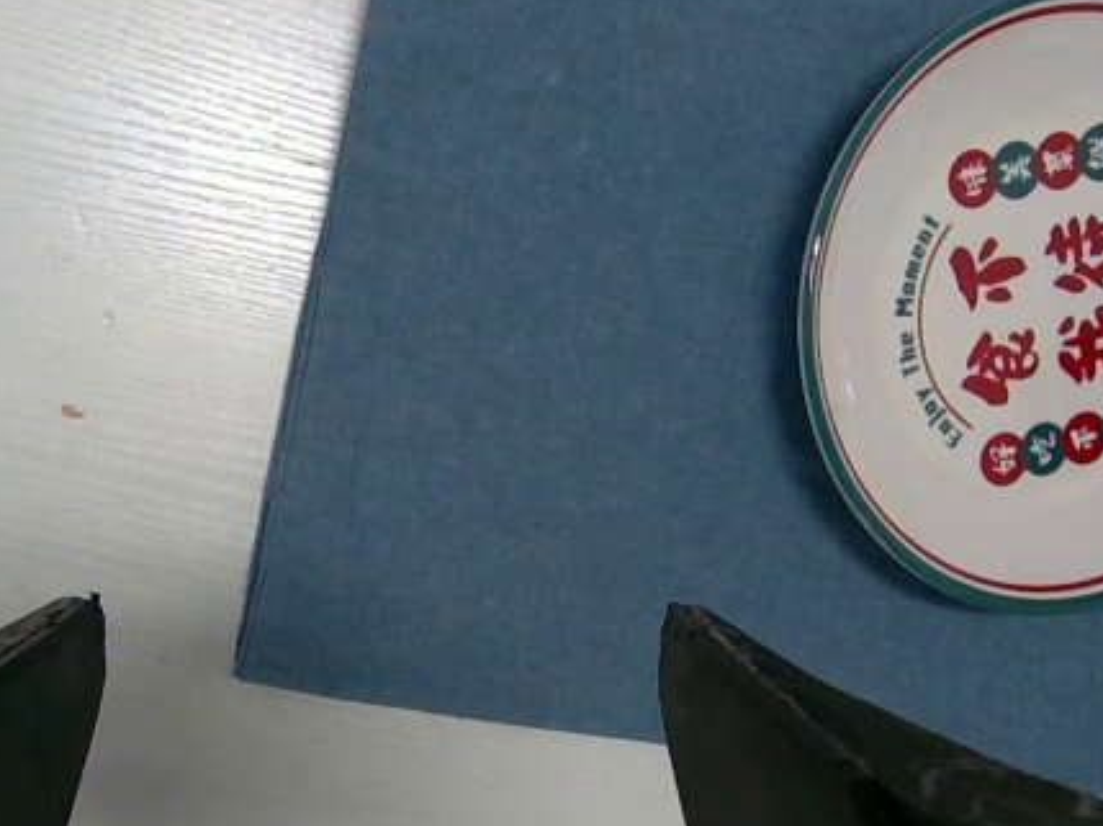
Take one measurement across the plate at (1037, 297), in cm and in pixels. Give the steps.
Real size ≈ 19.1 cm
Opposite edges: (1027, 3), (1027, 603)
Apparent size = 603 − 3 = 600 px
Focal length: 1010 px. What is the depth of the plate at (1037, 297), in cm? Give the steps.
Depth = focal length × real size / apparent size = 1010 × 19.1 / 600 = 32.2 cm
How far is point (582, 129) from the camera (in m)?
0.31
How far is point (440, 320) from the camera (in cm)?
30.7
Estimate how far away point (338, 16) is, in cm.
29.1
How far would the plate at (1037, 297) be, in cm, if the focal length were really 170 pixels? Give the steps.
Depth = focal length × real size / apparent size = 170 × 19.1 / 600 = 5.4 cm
